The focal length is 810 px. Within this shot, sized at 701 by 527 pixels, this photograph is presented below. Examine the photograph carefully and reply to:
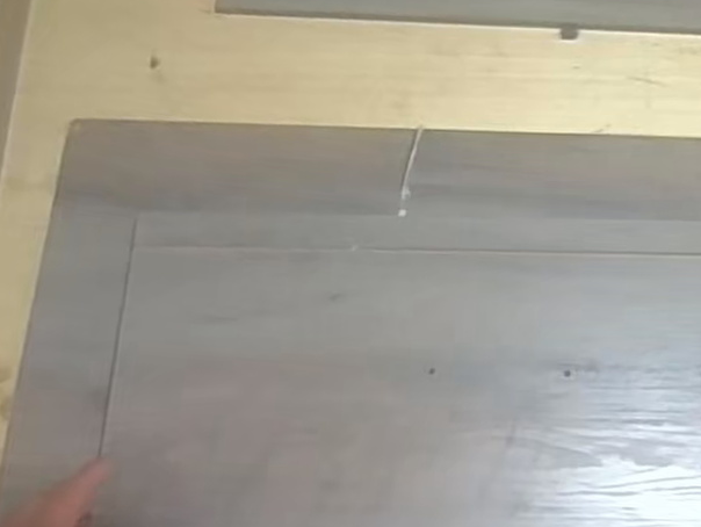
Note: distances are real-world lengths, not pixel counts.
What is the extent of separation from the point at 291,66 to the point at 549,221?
253 mm

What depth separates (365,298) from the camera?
58.1cm

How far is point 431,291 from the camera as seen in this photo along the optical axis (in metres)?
0.576

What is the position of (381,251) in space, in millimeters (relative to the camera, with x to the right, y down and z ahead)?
(25, -9, 597)

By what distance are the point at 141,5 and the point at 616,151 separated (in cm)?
41.9

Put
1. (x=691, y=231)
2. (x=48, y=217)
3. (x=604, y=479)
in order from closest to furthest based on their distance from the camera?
(x=604, y=479) → (x=691, y=231) → (x=48, y=217)

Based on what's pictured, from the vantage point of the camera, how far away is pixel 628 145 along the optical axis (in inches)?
24.43

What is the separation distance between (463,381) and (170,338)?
0.689 feet

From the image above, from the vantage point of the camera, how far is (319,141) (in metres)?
0.644

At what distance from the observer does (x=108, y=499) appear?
0.569 meters

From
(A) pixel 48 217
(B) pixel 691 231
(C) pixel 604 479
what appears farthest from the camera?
(A) pixel 48 217

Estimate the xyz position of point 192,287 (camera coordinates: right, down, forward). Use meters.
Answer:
(-0.110, 0.017, 0.609)

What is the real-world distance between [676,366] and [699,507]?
0.096m

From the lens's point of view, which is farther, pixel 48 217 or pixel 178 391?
pixel 48 217

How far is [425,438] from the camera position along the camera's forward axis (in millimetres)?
547

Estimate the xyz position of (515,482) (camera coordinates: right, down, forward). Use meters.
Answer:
(0.112, 0.146, 0.532)

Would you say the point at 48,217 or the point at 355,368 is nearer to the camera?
the point at 355,368

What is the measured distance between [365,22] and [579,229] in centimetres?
27.2

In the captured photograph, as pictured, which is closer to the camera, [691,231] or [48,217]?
[691,231]

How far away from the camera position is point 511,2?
2.315 feet

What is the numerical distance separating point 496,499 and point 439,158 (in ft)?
0.855

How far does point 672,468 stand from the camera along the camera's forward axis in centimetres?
52.6

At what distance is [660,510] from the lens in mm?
519
